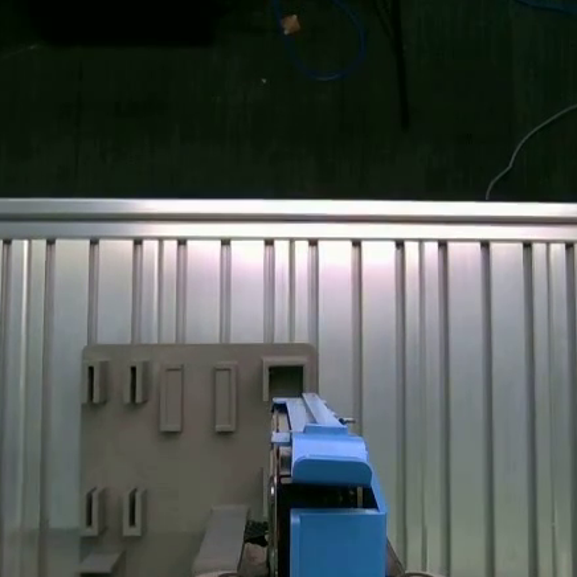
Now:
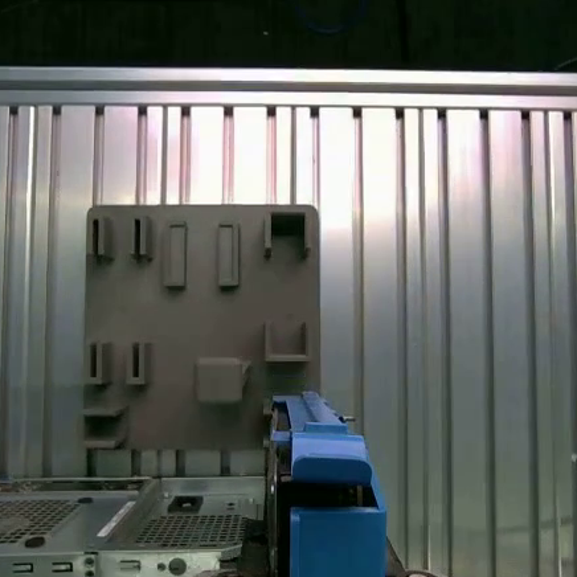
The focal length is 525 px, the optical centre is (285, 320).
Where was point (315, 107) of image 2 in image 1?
[314, 240]
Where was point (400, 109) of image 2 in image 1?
[400, 241]
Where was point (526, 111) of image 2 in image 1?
[527, 243]
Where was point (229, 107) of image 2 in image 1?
[226, 240]
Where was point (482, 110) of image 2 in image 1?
[483, 241]
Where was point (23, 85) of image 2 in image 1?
[16, 217]
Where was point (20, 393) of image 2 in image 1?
[15, 535]
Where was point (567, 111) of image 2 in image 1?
[569, 243]
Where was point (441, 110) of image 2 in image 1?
[442, 242]
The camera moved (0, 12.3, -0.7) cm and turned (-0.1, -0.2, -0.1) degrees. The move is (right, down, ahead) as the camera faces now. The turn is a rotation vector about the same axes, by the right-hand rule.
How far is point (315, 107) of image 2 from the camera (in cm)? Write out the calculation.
In image 1: (314, 240)
Lens distortion: small
Without the rotation = (314, 240) rotated by (0.1, 0.2, 0.1) degrees = (316, 239)
Parallax in y = 239 − 107 = 132 px
Pixels from centre = 239 − 320 = -81 px
Depth = (focal length × move down − pixels from centre × move ahead) / parallax = (525 × 12.3 − (-81) × (-0.7)) / 132 = (6457.5 − 56.7) / 132 = 6400.8 / 132 = 48.5 cm
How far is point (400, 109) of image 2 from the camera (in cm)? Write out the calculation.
In image 1: (400, 241)
Lens distortion: small
Without the rotation = (400, 241) rotated by (0.1, 0.2, 0.1) degrees = (402, 240)
Parallax in y = 240 − 109 = 131 px
Pixels from centre = 240 − 320 = -80 px
Depth = (focal length × move down − pixels from centre × move ahead) / parallax = (525 × 12.3 − (-80) × (-0.7)) / 131 = (6457.5 − 56) / 131 = 6401.5 / 131 = 48.9 cm
